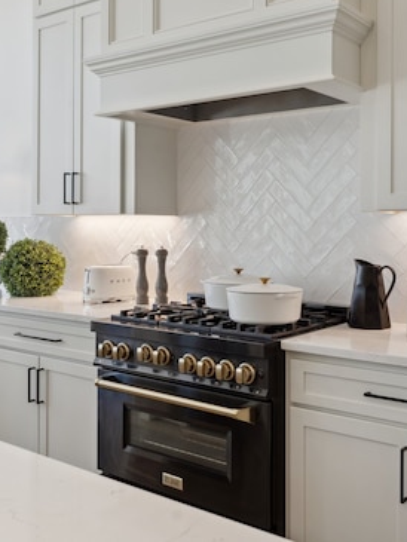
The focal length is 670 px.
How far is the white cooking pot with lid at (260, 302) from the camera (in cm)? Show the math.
Endpoints: (227, 300), (302, 303)
Real size ≈ 26.4 cm
Apparent size = sqrt((302 - 227)^2 + (303 - 300)^2) = 75 px
Depth = focal length * real size / apparent size = 670 * 26.4 / 75 = 235.8 cm
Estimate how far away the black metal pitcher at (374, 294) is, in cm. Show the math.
Endpoints: (375, 263), (366, 329)
Real size ≈ 25.0 cm
Apparent size = sqrt((375 - 366)^2 + (329 - 263)^2) = 67 px
Depth = focal length * real size / apparent size = 670 * 25.0 / 67 = 250.0 cm
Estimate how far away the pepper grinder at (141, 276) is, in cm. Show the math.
Endpoints: (141, 247), (142, 306)
Real size ≈ 27.9 cm
Apparent size = sqrt((142 - 141)^2 + (306 - 247)^2) = 59 px
Depth = focal length * real size / apparent size = 670 * 27.9 / 59 = 316.8 cm
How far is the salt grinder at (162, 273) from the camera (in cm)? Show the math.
Endpoints: (161, 247), (161, 305)
Real size ≈ 27.5 cm
Apparent size = 305 - 247 = 58 px
Depth = focal length * real size / apparent size = 670 * 27.5 / 58 = 317.7 cm
